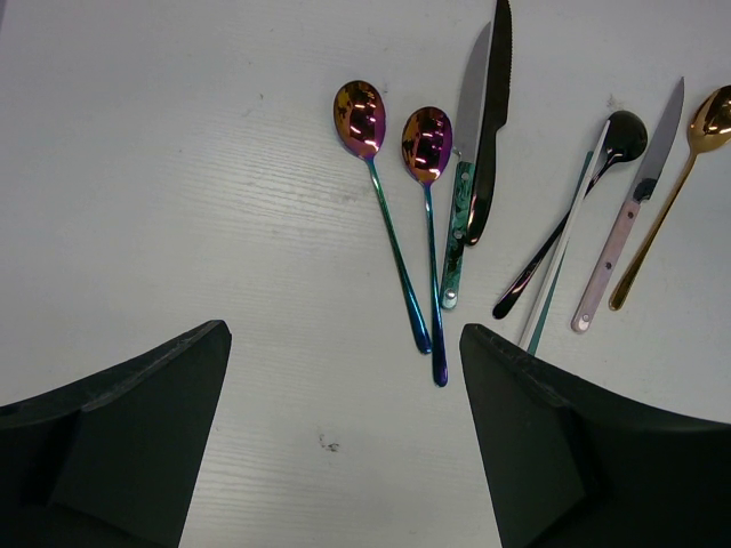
(1) Now find how far the black spoon @ (623,131) is from the gold spoon @ (708,120). Answer in a sentence.
Solution: I'd say 73 millimeters.
(2) i need the depth for the black spoon @ (623,131)
Tell me briefly.
Solution: Looks like 352 millimeters.
(3) Distance between the pink-handled knife @ (617,246) and the black knife @ (496,103) please
Tell me briefly.
Solution: About 148 millimeters, straight-line.
